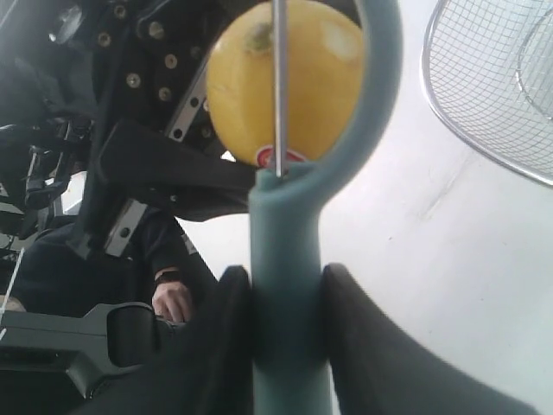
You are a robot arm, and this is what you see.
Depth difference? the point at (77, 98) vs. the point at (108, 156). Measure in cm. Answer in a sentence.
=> Measured from the camera, the point at (77, 98) sits behind the point at (108, 156) by 3.1 centimetres.
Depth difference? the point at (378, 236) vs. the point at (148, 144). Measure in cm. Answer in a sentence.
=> Measured from the camera, the point at (378, 236) sits behind the point at (148, 144) by 26.1 centimetres.
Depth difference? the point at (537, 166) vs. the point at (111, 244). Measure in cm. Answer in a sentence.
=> Measured from the camera, the point at (537, 166) sits behind the point at (111, 244) by 13.5 centimetres.
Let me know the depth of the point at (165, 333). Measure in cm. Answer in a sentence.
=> In this image, the depth of the point at (165, 333) is roughly 49.7 centimetres.
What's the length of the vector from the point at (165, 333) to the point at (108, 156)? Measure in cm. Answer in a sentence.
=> From the point at (165, 333) to the point at (108, 156) it is 38.6 centimetres.
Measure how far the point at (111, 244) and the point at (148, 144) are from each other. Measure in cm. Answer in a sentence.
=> In the real scene, the point at (111, 244) and the point at (148, 144) are separated by 5.3 centimetres, point to point.
